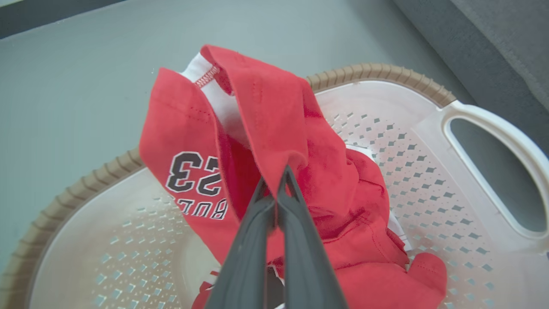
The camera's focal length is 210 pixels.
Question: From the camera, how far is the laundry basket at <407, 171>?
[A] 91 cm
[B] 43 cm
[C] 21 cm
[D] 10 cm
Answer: [C] 21 cm

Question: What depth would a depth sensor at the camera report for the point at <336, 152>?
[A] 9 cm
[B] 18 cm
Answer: [B] 18 cm

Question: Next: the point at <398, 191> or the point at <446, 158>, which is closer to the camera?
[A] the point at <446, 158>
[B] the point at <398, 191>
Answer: [A] the point at <446, 158>

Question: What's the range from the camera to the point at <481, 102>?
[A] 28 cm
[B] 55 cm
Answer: [A] 28 cm

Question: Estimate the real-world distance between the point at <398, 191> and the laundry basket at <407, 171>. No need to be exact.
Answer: 3 cm.

